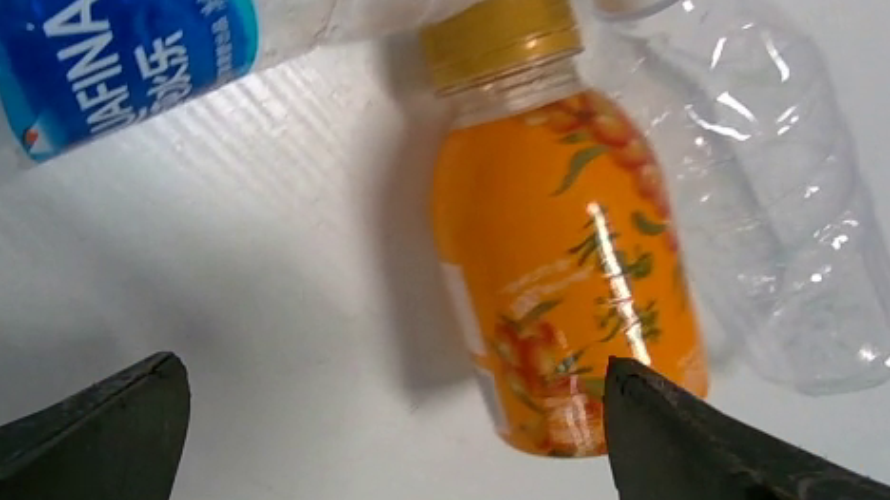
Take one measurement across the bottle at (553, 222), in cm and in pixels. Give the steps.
True size ≈ 5.7 cm
Opposite edges: (440, 251), (663, 195)
Apparent size = √((663 - 440)² + (251 - 195)²) = 230 px
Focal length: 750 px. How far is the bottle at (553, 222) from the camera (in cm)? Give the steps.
Distance from the camera = focal length × true size / apparent size = 750 × 5.7 / 230 = 18.6 cm
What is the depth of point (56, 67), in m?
0.110
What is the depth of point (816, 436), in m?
0.395
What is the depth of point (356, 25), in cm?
15.3
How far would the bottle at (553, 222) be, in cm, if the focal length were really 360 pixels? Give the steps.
Distance from the camera = focal length × true size / apparent size = 360 × 5.7 / 230 = 8.9 cm
